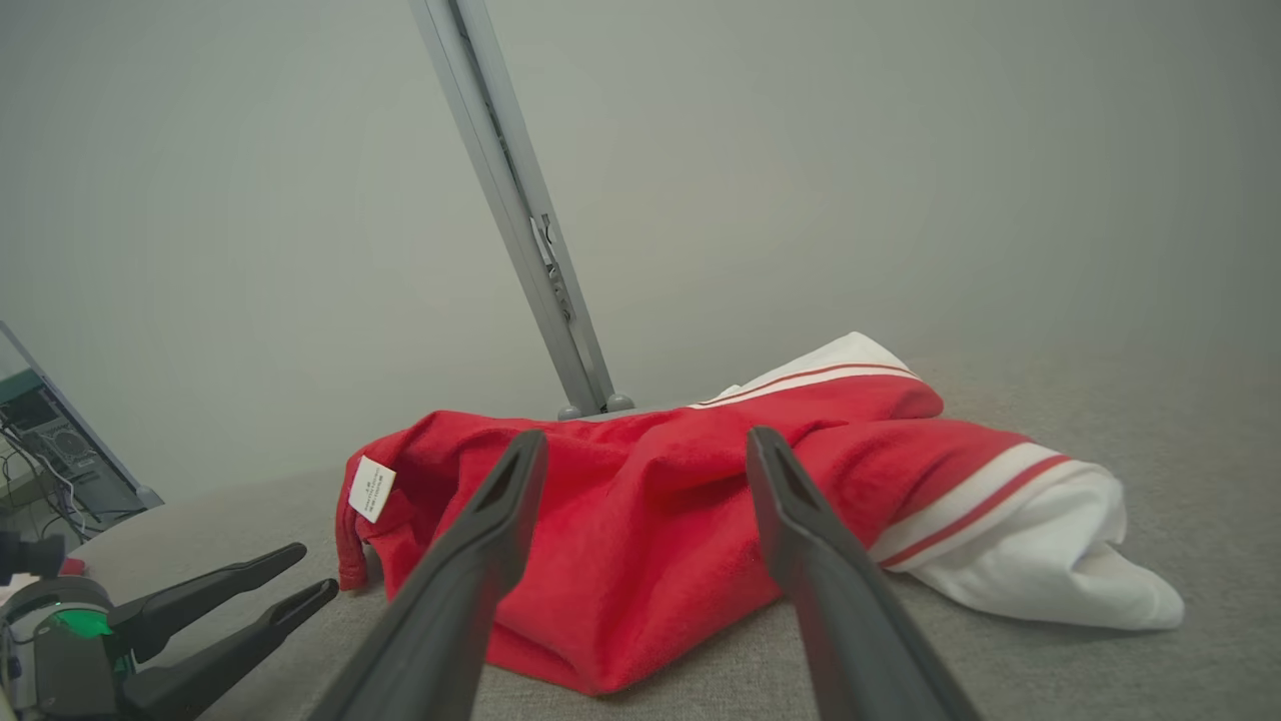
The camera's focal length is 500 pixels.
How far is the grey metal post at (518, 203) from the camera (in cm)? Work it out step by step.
Real size: about 7.5 cm
Edge pixels: (493, 214), (549, 192)
Size in pixels = sqrt((549 - 493)^2 + (214 - 192)^2) = 60 px
Distance = focal length * real size / size in pixels = 500 * 7.5 / 60 = 62.5 cm
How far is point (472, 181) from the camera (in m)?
0.592
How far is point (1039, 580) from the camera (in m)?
0.149
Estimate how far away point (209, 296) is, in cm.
71.4
